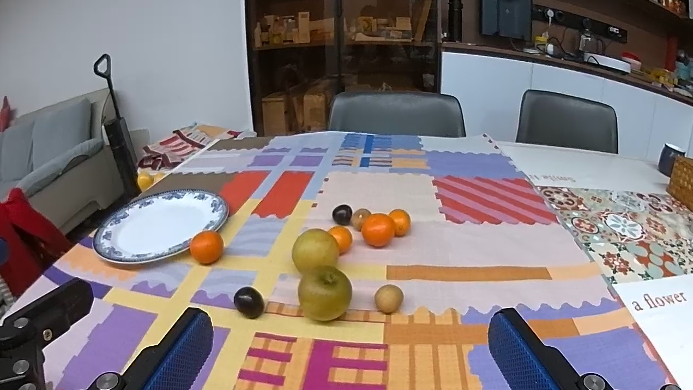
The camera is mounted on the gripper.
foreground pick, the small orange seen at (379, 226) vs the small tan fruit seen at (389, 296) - The small tan fruit.
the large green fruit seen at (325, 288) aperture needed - 5 cm.
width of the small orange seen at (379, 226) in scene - 4 cm.
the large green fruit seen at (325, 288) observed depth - 28 cm.
